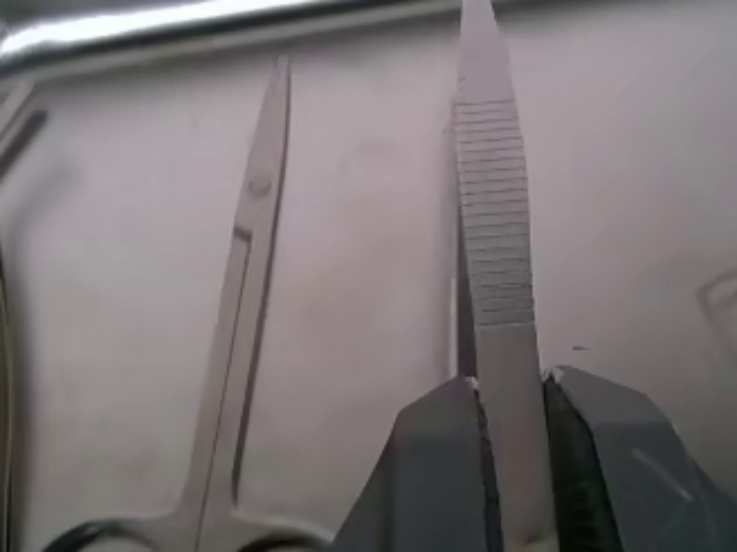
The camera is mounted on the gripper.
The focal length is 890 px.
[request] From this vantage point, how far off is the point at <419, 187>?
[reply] 14.6 centimetres.
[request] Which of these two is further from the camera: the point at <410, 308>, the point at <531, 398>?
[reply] The point at <410, 308>.
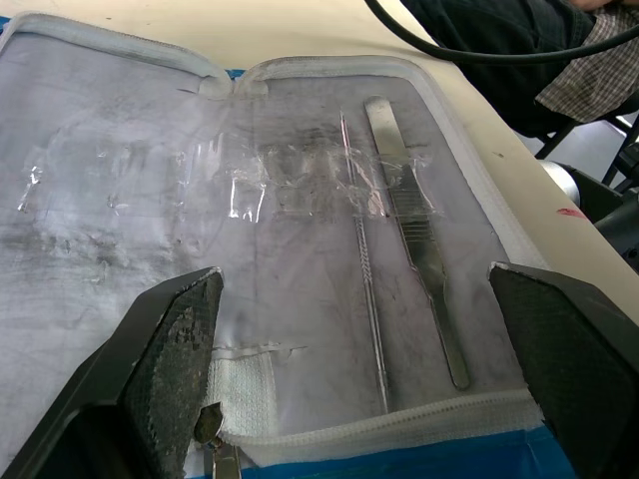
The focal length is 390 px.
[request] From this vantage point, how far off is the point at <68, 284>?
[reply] 9.2 centimetres.
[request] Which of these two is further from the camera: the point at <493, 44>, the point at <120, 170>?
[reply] The point at <493, 44>.
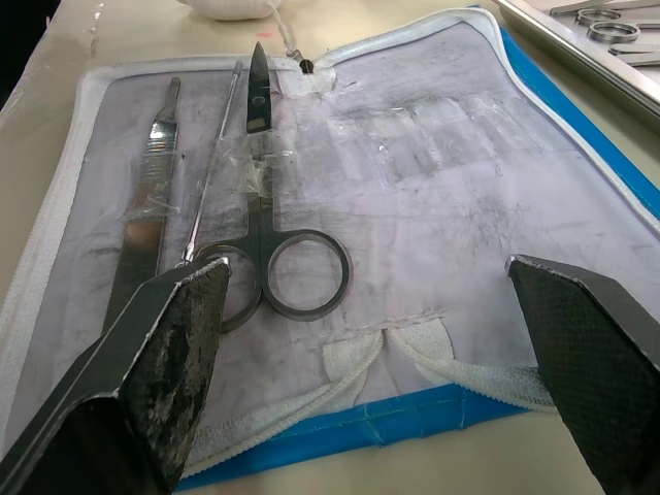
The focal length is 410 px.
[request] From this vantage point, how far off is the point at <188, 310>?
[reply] 7.4 centimetres.
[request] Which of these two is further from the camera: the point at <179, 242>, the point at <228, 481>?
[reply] The point at <179, 242>.
